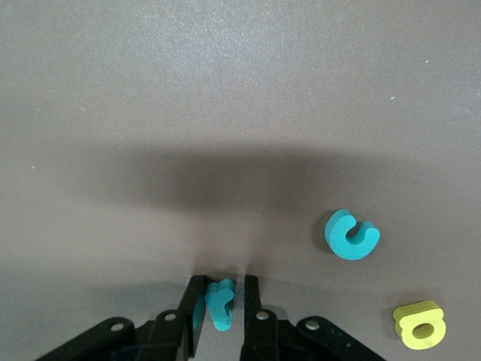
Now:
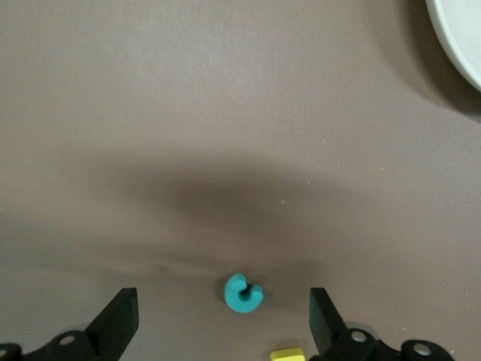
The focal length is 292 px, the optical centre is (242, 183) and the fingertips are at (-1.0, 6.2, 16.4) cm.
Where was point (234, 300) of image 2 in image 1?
[341, 245]
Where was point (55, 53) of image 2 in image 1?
out of view
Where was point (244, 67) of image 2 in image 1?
out of view
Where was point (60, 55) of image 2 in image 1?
out of view
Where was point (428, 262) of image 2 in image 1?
out of view
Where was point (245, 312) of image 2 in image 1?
[358, 258]
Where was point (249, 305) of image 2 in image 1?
[363, 249]
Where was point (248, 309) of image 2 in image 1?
[362, 254]
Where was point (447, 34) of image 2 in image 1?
out of view
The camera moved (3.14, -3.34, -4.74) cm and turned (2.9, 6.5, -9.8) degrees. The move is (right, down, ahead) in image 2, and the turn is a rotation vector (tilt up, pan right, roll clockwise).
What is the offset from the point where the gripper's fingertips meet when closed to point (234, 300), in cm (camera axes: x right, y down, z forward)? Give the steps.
In image 1: (341, 245)
Lens distortion: small
Without the rotation = (341, 245) rotated by (-2.9, -6.5, 9.8) degrees = (294, 272)
Parallax in x = 294 − 234 = 60 px
Pixels from centre = 294 − 242 = 52 px
Depth = (focal length × move right − pixels from centre × move ahead) / parallax = (292 × 3.14 − 52 × (-4.74)) / 60 = (916.88 − (-246.48)) / 60 = 1163.36 / 60 = 19.4 cm
Right of the camera = (x − centre x) × depth / focal length = (234 − 242) × 19.4 / 292 = -0.5 cm
Down from the camera = (y − centre y) × depth / focal length = (300 − 183) × 19.4 / 292 = 7.8 cm
Offset = (right, down, depth) − fingertips = (-0.5, 7.8, 19.4) − (-1.0, 6.2, 16.4) = (0.5, 1.6, 3.0) cm
Between the fingers? no
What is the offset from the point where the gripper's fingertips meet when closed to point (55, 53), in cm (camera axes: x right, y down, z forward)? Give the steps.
In image 1: out of view, so can't triangulate
Depth ≈ 15.8 cm
Right of the camera ≈ -10.2 cm
Down from the camera ≈ -7.2 cm
Offset = (right, down, depth) − fingertips = (-10.2, -7.2, 15.8) − (-1.0, 6.2, 16.4) = (-9.2, -13.4, -0.6) cm
Between the fingers? no
